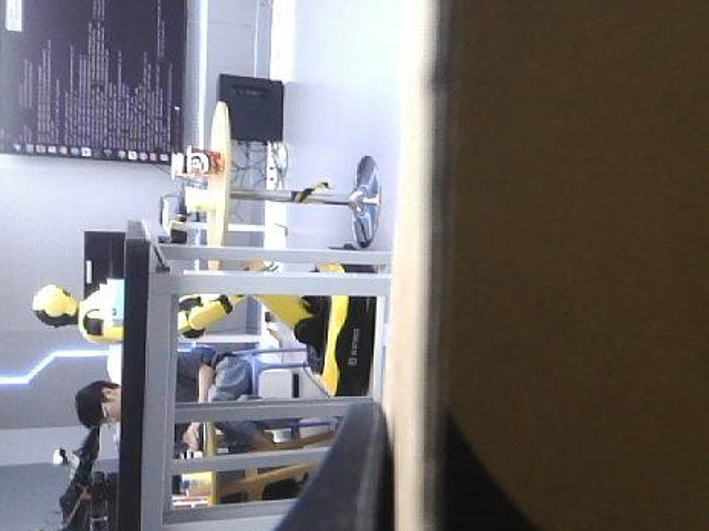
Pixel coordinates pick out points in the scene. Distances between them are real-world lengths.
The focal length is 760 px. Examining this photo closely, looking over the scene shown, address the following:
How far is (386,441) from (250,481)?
4.538 metres

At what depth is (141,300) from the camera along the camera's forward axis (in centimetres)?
203.9

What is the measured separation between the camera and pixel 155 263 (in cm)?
208.0

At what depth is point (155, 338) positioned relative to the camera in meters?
2.058

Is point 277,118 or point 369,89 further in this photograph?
point 277,118

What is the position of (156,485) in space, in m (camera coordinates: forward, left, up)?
(2.092, 0.532, -0.597)

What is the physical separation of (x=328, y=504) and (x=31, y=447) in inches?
281.96

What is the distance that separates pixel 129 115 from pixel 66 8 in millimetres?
976

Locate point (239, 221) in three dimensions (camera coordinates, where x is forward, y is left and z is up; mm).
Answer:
(6329, 950, 370)

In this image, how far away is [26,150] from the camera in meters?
6.412

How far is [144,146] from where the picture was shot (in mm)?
6684

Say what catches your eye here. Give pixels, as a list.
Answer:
- board (671, 234)

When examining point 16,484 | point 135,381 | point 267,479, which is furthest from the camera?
point 16,484

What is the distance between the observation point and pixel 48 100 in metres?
6.447

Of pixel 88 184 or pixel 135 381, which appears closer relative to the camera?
pixel 135 381

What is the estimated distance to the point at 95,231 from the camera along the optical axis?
6483 millimetres

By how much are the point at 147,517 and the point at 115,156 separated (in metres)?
5.035

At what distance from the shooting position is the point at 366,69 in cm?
480.4
